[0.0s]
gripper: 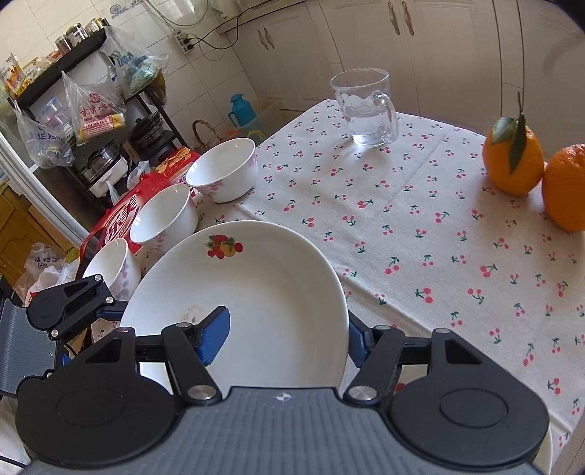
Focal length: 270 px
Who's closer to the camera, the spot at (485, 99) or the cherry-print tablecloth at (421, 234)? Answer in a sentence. I'd say the cherry-print tablecloth at (421, 234).
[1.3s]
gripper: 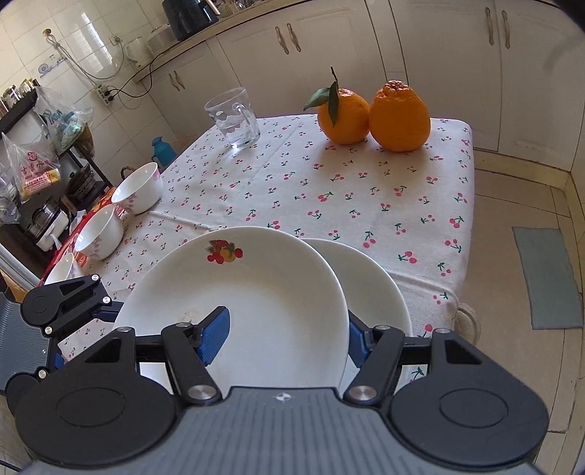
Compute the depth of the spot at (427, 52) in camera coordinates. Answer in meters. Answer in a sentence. I'd say 0.673 m.
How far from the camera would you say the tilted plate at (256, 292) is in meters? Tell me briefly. Looks like 0.177 m.
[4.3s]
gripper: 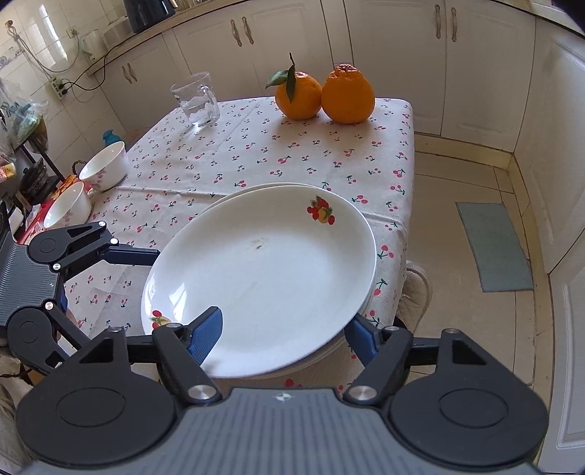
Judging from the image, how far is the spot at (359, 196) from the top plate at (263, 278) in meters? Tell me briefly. Estimated: 0.151 m.
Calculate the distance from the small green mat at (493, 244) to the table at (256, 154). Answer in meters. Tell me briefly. approx 0.883 m
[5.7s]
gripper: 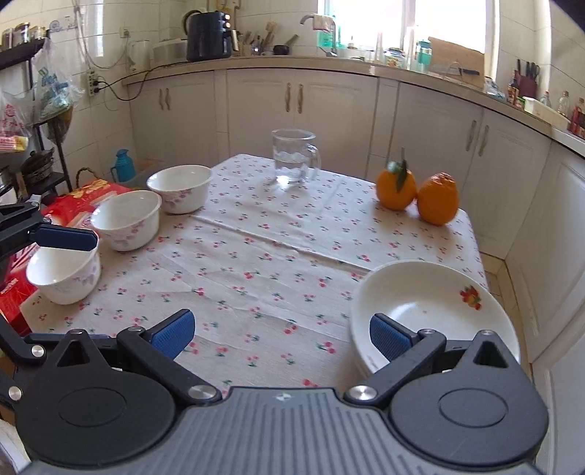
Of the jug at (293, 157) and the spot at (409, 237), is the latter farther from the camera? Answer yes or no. No.
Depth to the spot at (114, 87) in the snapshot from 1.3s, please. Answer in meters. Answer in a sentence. The spot at (114, 87) in the snapshot from 1.3s sits about 1.323 m away.
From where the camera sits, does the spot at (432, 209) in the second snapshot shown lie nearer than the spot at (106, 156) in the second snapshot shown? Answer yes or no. Yes.
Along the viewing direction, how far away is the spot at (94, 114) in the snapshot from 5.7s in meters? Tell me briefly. Somewhere near 1.261 m.
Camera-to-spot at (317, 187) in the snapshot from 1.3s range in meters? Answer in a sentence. That's 0.326 m.
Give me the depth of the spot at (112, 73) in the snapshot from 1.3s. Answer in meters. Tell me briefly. Somewhere near 1.276 m.
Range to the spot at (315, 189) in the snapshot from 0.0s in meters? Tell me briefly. 0.332 m, roughly.
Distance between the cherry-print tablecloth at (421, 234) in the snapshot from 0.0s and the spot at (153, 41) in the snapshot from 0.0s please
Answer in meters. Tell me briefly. Estimated: 1.773 m.
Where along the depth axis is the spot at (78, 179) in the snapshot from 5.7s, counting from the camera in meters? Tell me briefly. 1.272 m.
